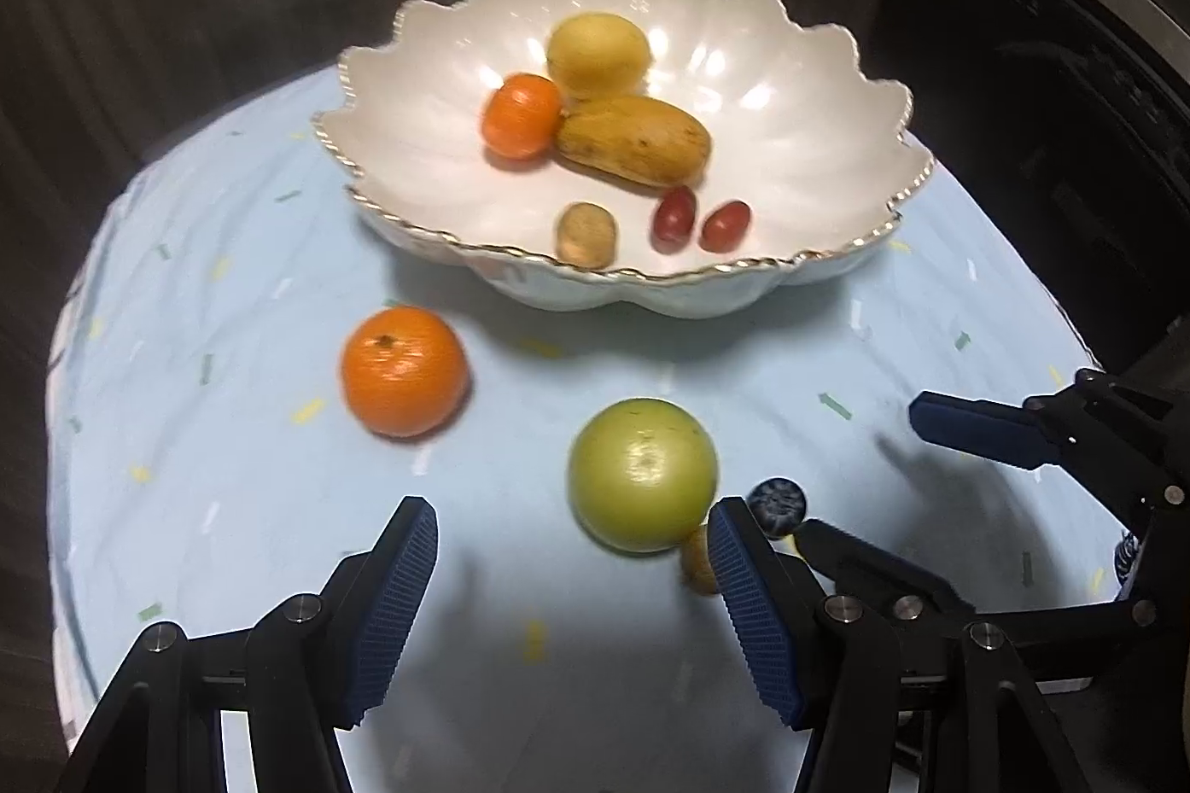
If x were measured rightward from the left edge, which of the tangerine near (405, 371) and the image centre would have the higher x, the centre or the object? the centre
Quick one: tapping the large green round fruit near (642, 463) to move it nearer the tangerine near (405, 371). left or right side, as seen in the image? right
